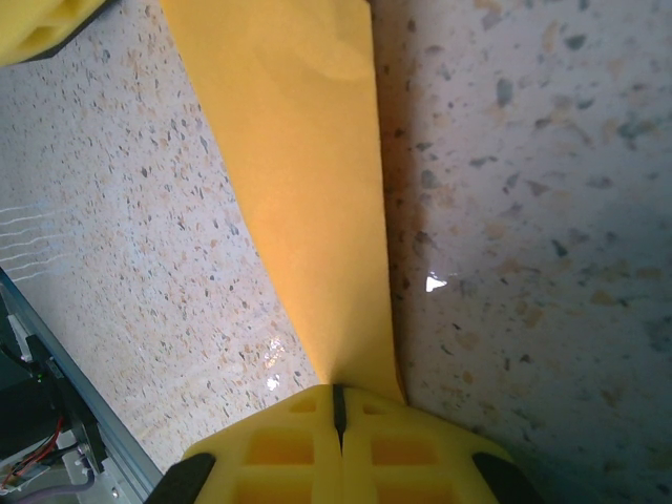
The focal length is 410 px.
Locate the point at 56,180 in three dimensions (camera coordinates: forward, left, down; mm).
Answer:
(212, 147, -40)

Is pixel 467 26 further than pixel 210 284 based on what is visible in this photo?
No

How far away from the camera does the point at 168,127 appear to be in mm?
113

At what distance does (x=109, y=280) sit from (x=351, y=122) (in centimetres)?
17.8

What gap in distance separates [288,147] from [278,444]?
0.172ft

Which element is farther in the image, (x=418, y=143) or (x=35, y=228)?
(x=35, y=228)

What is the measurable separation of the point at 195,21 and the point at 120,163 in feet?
0.262

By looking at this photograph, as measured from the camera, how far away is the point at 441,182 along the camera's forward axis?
0.201 ft

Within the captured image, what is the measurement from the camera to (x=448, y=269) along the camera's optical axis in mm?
65

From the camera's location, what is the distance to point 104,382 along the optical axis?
285 mm

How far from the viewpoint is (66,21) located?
99mm

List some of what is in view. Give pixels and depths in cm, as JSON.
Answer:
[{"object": "paper", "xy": [306, 179], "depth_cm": 7.6}]

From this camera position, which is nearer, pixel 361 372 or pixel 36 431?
pixel 361 372

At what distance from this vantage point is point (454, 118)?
57 millimetres

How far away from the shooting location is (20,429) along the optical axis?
383mm

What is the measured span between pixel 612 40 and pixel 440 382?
5.5cm

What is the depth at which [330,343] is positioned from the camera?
3.45 inches

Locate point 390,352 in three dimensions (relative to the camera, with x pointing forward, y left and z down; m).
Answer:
(0.077, -0.010, 0.018)
